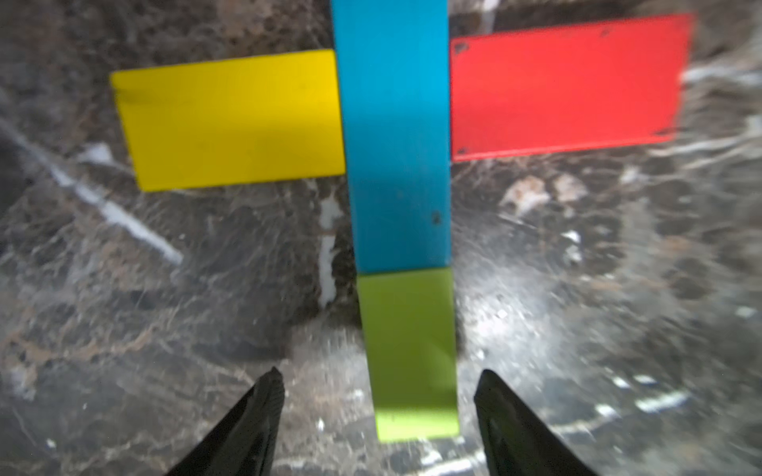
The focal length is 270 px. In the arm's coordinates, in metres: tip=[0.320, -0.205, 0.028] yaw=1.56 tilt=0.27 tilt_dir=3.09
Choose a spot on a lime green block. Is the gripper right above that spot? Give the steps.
Lime green block: at (408, 350)
Going straight down, the gripper lands at: (374, 382)
Error right in the image: about 0.011 m
Error up in the image: about 0.015 m
Image right, in the arm's axes = (cos(yaw), sin(yaw)) = (cos(1.56), sin(1.56)) = (0.011, 1.000)
Image up, in the arm's axes = (-sin(yaw), cos(yaw)) = (-1.000, 0.011)
Move = error right * image right + error up * image up = 0.011 * (0.011, 1.000) + 0.015 * (-1.000, 0.011) = (-0.015, 0.011) m
Goal = tip + move = (0.320, -0.205) + (-0.015, 0.011) = (0.305, -0.194) m
Length of the move = sqrt((-0.015)^2 + 0.011^2) = 0.019 m
Lined up (within 0.02 m)? 0.019 < 0.02, so yes
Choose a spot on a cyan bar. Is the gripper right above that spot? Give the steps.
Cyan bar: at (392, 136)
Going straight down, the gripper lands at: (374, 382)
Error right in the image: about 0.005 m
Error up in the image: about 0.078 m
Image right, in the arm's axes = (cos(yaw), sin(yaw)) = (cos(1.56), sin(1.56)) = (0.011, 1.000)
Image up, in the arm's axes = (-sin(yaw), cos(yaw)) = (-1.000, 0.011)
Move = error right * image right + error up * image up = 0.005 * (0.011, 1.000) + 0.078 * (-1.000, 0.011) = (-0.078, 0.006) m
Goal = tip + move = (0.320, -0.205) + (-0.078, 0.006) = (0.242, -0.199) m
Length of the move = sqrt((-0.078)^2 + 0.006^2) = 0.078 m
Lined up (within 0.02 m)? 0.078 >= 0.02, so no
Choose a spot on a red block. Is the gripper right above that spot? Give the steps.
Red block: at (565, 87)
Going straight down, the gripper lands at: (374, 382)
Error right in the image: about 0.050 m
Error up in the image: about 0.090 m
Image right, in the arm's axes = (cos(yaw), sin(yaw)) = (cos(1.56), sin(1.56)) = (0.011, 1.000)
Image up, in the arm's axes = (-sin(yaw), cos(yaw)) = (-1.000, 0.011)
Move = error right * image right + error up * image up = 0.050 * (0.011, 1.000) + 0.090 * (-1.000, 0.011) = (-0.089, 0.051) m
Goal = tip + move = (0.320, -0.205) + (-0.089, 0.051) = (0.231, -0.154) m
Length of the move = sqrt((-0.089)^2 + 0.051^2) = 0.103 m
Lined up (within 0.02 m)? 0.103 >= 0.02, so no
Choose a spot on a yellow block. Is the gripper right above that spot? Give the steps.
Yellow block: at (231, 119)
Going straight down, the gripper lands at: (374, 382)
Error right in the image: about -0.039 m
Error up in the image: about 0.083 m
Image right, in the arm's axes = (cos(yaw), sin(yaw)) = (cos(1.56), sin(1.56)) = (0.011, 1.000)
Image up, in the arm's axes = (-sin(yaw), cos(yaw)) = (-1.000, 0.011)
Move = error right * image right + error up * image up = -0.039 * (0.011, 1.000) + 0.083 * (-1.000, 0.011) = (-0.083, -0.038) m
Goal = tip + move = (0.320, -0.205) + (-0.083, -0.038) = (0.237, -0.243) m
Length of the move = sqrt((-0.083)^2 + (-0.038)^2) = 0.091 m
Lined up (within 0.02 m)? 0.091 >= 0.02, so no
